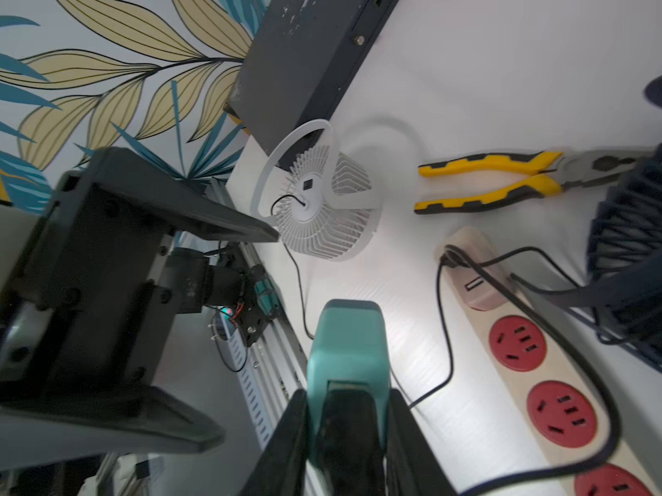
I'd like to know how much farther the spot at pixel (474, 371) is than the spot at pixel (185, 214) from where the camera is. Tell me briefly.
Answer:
11.3 cm farther.
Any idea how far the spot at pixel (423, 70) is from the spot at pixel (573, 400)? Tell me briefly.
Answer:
approx 33.1 cm
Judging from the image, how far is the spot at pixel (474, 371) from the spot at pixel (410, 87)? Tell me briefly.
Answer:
Close to 30.2 cm.
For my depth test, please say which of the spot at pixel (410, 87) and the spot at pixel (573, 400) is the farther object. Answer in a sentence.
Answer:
I'd go with the spot at pixel (410, 87).
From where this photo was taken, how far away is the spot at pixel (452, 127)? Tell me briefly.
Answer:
About 28.9 cm.
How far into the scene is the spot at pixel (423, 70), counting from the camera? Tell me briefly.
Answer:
Approximately 32.6 cm.
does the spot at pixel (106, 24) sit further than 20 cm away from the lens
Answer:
Yes
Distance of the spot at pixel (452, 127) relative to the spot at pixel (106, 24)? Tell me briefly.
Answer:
About 56.5 cm, straight-line.
